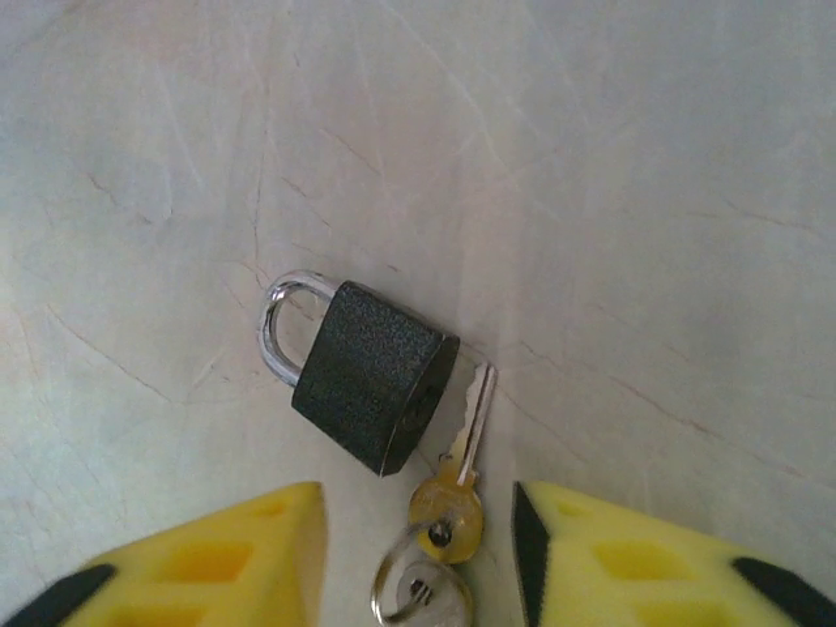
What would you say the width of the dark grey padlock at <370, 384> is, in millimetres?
Around 31 mm
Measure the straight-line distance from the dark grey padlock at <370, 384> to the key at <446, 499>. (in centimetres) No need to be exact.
Around 3 cm
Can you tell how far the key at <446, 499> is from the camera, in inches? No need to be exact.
Around 4 in
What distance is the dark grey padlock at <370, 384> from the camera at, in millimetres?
Around 100 mm
